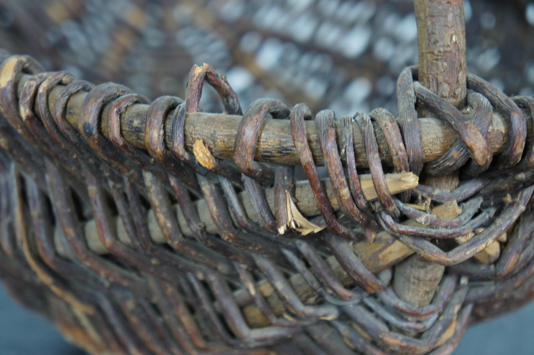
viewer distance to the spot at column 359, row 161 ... 221 mm
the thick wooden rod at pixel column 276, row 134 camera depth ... 225 mm
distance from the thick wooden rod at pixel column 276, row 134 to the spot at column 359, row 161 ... 30 mm
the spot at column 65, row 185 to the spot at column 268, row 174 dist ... 109 mm
